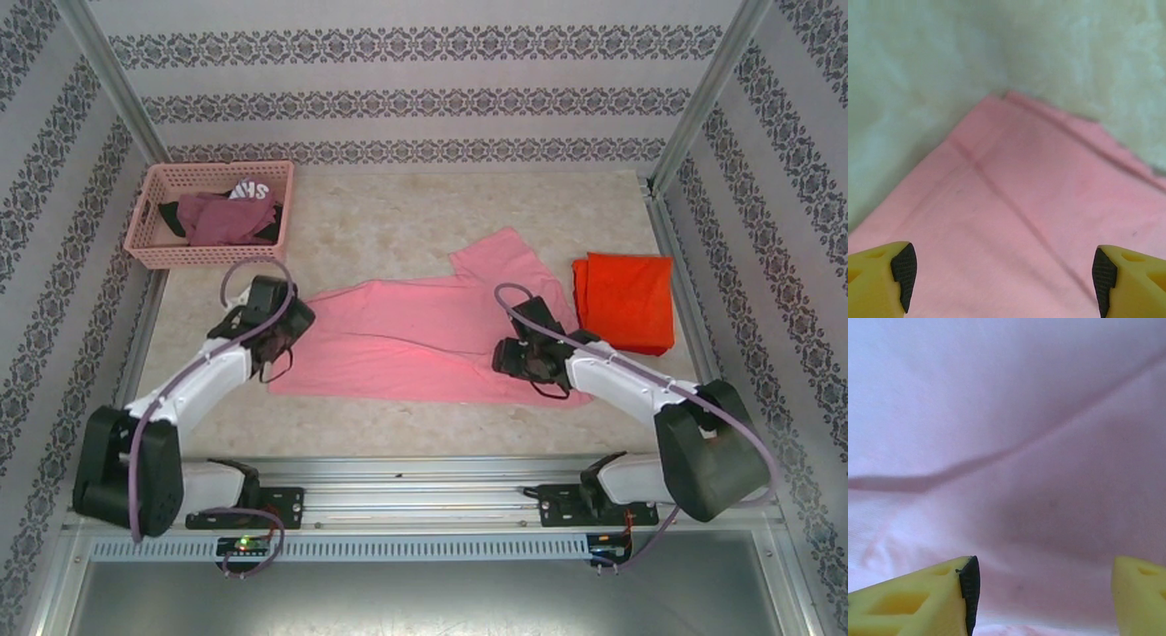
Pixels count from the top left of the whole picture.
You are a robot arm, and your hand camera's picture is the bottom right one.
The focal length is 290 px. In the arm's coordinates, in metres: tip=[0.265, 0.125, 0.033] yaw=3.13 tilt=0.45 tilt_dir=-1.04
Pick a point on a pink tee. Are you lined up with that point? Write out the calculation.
Pink tee: at (1051, 367)
Where the gripper would land: (1059, 544)
Error right in the picture: about -0.003 m
Error up in the picture: about 0.069 m
Picture right, in the arm's axes = (cos(yaw), sin(yaw)) = (cos(3.13), sin(3.13)) = (-1.000, 0.012)
Picture up, in the arm's axes = (-sin(yaw), cos(yaw)) = (-0.012, -1.000)
Move = error right * picture right + error up * picture up = -0.003 * (-1.000, 0.012) + 0.069 * (-0.012, -1.000) = (0.002, -0.069) m
Target = tip + move = (0.265, 0.125) + (0.002, -0.069) = (0.267, 0.056) m
Distance to move = sqrt(0.002^2 + (-0.069)^2) = 0.069 m
Lined up (within 0.02 m)? 0.069 >= 0.02, so no
